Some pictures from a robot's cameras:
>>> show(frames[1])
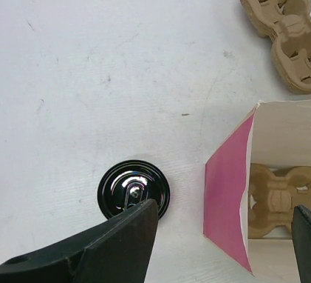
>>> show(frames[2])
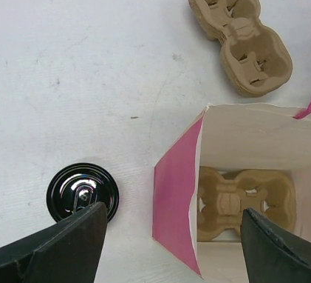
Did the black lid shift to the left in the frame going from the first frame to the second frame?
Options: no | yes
yes
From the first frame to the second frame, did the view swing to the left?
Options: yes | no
no
